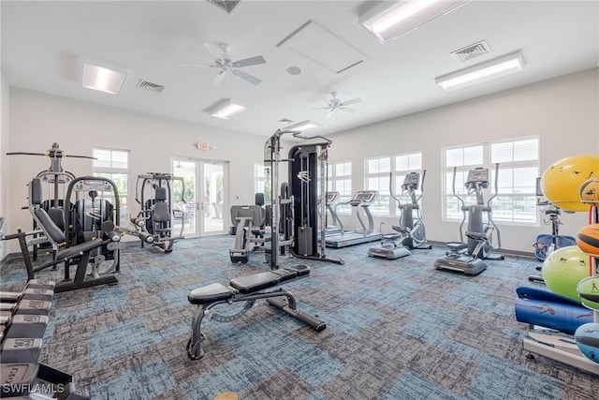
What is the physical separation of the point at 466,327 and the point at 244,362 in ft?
6.73

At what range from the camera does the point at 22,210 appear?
17.4ft

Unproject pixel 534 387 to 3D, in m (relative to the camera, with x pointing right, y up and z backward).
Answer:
(1.52, -1.21, -1.64)

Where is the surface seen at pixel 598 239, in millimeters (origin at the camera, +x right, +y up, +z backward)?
(1779, -234, -1519)

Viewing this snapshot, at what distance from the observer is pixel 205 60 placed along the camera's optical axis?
13.9 feet

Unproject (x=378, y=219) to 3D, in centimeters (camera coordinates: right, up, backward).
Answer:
(246, -61, -794)

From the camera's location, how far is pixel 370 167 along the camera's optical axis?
8281mm

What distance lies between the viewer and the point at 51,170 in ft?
13.9

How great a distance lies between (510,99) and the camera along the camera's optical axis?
5422mm

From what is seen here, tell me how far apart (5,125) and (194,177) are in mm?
3962

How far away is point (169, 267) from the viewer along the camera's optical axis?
4562mm

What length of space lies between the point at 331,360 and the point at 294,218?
3.42 metres

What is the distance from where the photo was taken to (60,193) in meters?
5.61

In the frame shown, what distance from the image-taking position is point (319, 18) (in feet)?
10.6

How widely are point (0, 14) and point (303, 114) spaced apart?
5478mm

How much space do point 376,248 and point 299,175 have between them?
2175mm

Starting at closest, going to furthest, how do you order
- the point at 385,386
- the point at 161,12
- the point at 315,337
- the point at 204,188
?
the point at 385,386
the point at 315,337
the point at 161,12
the point at 204,188

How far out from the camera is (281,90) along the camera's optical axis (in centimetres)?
541

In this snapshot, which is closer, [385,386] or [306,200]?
[385,386]

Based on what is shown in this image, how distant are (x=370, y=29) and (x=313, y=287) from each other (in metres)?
3.52

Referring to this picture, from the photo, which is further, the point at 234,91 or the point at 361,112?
the point at 361,112

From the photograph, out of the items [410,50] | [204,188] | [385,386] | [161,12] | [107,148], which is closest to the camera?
[385,386]
